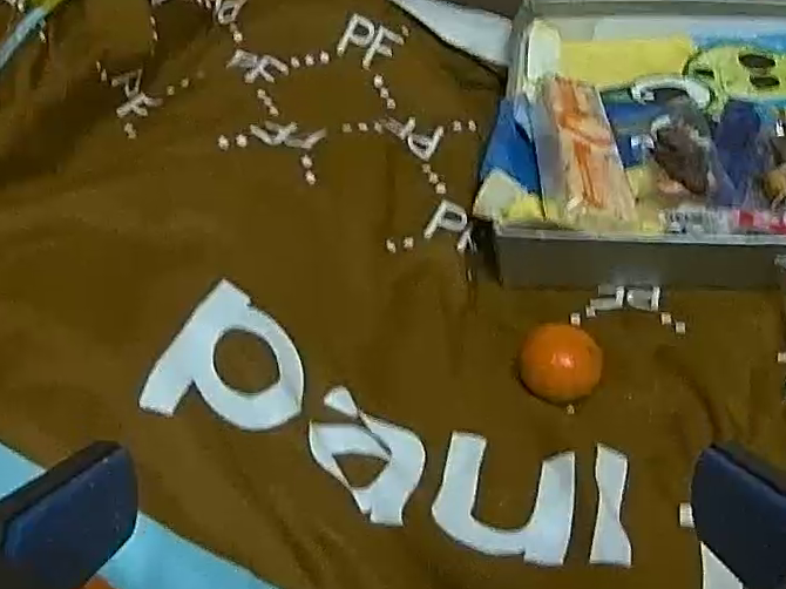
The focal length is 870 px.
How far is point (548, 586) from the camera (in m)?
0.246
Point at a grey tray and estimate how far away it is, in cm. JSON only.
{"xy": [535, 257], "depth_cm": 40.4}
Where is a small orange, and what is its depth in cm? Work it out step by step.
Pixel: (561, 364)
Edge pixels: (521, 350), (601, 376)
Size in pixels = sqrt((601 - 521)**2 + (376 - 350)**2) = 84 px
True size ~ 3.4 cm
Distance = focal length * true size / size in pixels = 870 * 3.4 / 84 = 35.2 cm
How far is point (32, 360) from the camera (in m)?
0.273
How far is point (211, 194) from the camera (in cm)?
37.0
